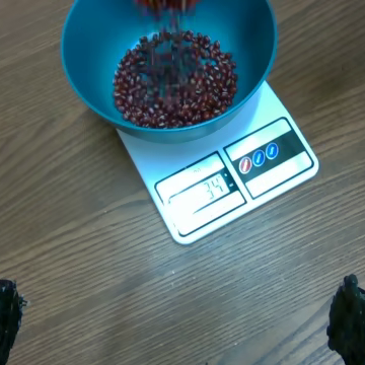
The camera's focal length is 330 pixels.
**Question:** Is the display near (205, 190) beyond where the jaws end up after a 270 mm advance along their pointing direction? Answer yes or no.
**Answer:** no

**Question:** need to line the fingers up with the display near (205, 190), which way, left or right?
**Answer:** right

